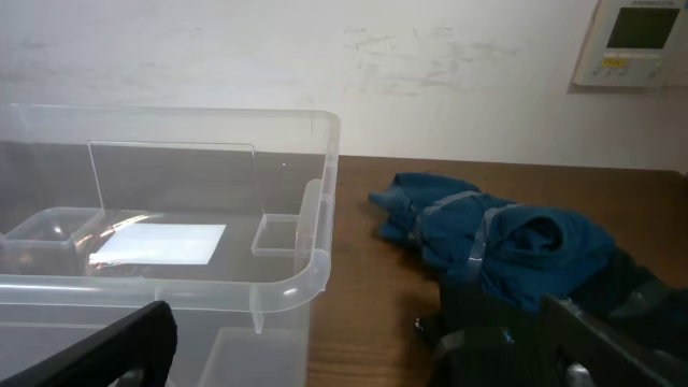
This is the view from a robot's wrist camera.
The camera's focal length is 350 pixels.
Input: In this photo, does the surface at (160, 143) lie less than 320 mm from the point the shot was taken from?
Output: No
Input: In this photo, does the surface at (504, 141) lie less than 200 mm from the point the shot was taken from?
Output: No
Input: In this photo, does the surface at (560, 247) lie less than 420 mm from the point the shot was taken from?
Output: Yes
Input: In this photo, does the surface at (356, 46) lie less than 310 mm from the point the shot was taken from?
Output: No
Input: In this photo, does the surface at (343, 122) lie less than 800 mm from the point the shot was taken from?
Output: Yes
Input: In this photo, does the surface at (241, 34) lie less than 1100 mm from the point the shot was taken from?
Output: Yes
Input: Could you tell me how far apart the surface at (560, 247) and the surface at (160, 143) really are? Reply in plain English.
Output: As the crow flies, the surface at (560, 247) to the surface at (160, 143) is 419 mm.
